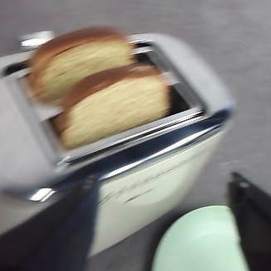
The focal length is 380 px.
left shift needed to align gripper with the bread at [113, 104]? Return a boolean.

true

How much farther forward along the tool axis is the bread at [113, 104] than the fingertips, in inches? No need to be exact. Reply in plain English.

Moving straight along its axis, the tool tip reaches the level of the bread at [113, 104] after 7 inches.

